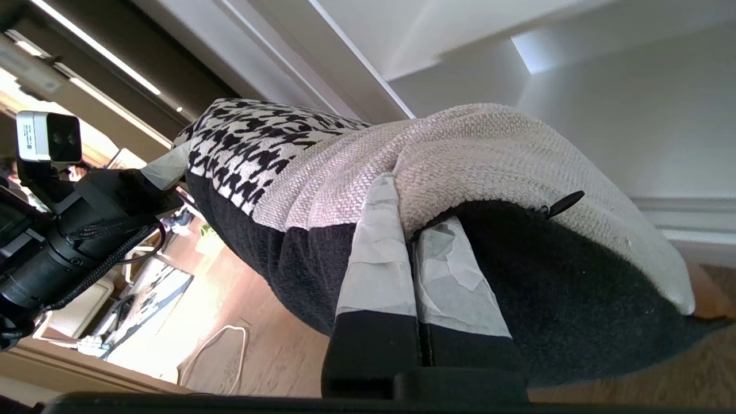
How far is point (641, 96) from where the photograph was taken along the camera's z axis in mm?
935

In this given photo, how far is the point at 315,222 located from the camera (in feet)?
0.536

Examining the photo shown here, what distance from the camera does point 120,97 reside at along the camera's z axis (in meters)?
0.631

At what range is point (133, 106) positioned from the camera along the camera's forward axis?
2.114ft

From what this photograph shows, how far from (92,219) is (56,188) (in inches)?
1.67

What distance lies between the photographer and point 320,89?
0.828 m

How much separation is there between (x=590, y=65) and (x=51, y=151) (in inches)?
49.98

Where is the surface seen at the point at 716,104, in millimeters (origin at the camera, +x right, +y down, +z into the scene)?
(772, -231, 817)

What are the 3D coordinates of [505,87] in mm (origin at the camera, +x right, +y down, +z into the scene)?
(404, -362, 1103)

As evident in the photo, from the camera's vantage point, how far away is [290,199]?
19.1 cm

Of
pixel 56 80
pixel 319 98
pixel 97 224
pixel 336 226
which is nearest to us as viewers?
pixel 336 226

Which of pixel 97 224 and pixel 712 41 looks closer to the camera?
pixel 97 224

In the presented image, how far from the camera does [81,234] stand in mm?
325

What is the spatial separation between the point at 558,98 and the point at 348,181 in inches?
45.19

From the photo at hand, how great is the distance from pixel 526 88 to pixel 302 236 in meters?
1.210

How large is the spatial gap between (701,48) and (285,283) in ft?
3.944

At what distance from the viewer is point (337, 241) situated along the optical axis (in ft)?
0.490

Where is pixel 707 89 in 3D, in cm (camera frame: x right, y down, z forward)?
(77.9, -27.5, 84.7)

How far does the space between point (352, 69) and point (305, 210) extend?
2.110 feet

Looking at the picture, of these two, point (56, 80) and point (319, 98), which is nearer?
point (56, 80)

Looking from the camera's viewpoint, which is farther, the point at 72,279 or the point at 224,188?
the point at 72,279

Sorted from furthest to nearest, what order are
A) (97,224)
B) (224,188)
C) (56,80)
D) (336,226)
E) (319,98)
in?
(319,98) > (56,80) > (97,224) > (224,188) > (336,226)

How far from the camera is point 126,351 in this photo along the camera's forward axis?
2.951m
